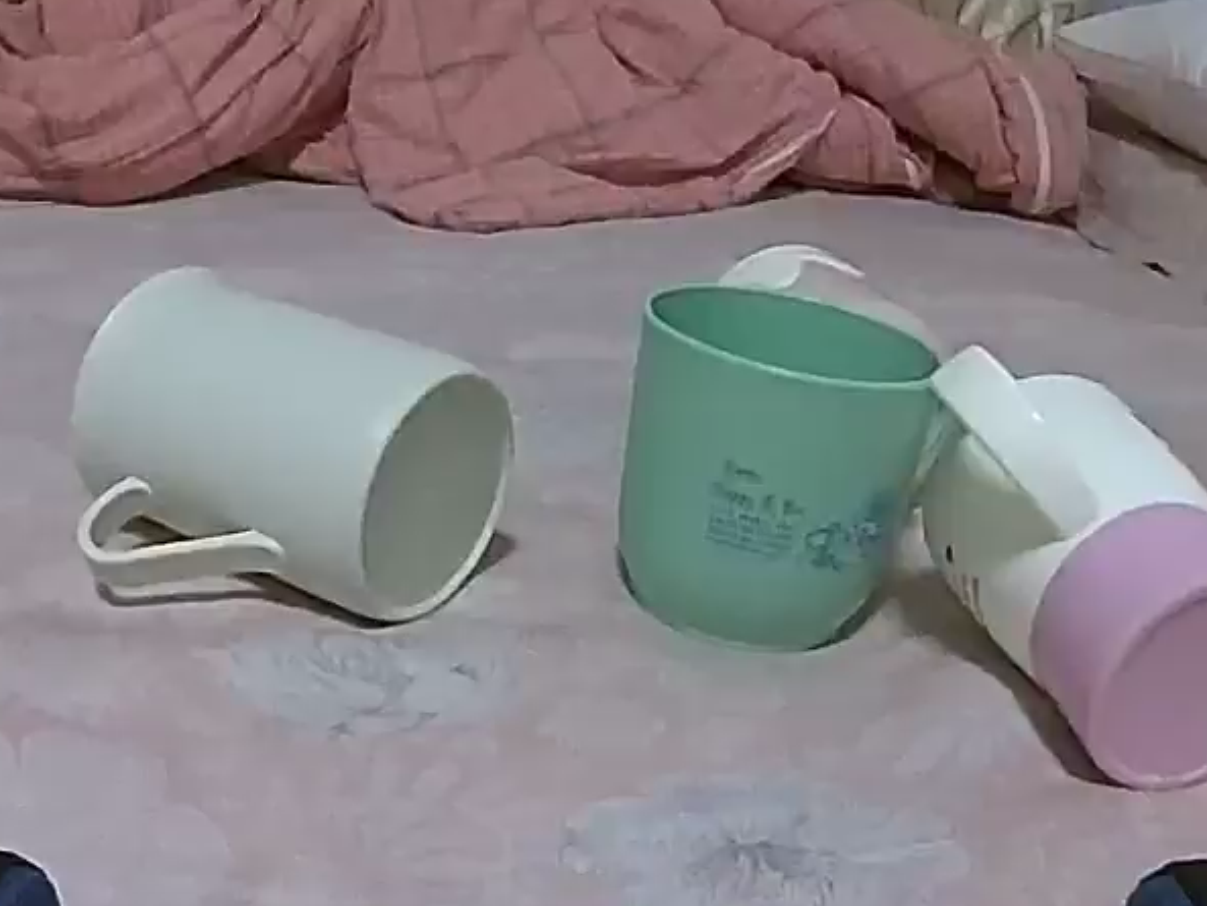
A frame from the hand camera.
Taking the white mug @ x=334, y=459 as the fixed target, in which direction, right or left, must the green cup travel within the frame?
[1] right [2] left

2

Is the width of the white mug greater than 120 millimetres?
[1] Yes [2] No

2

